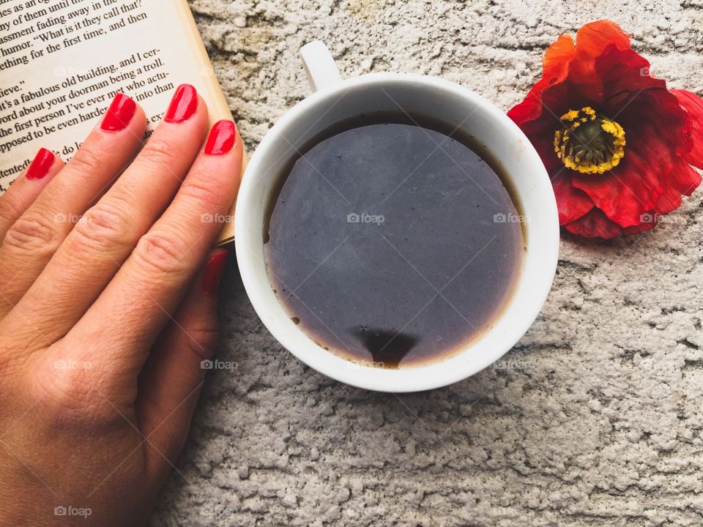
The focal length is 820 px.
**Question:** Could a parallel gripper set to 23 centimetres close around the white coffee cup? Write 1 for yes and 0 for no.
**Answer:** 1

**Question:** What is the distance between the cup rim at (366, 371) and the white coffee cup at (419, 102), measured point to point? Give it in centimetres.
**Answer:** The distance is about 8.3 centimetres.

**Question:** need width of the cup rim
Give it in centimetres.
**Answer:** Close to 9.4 centimetres.

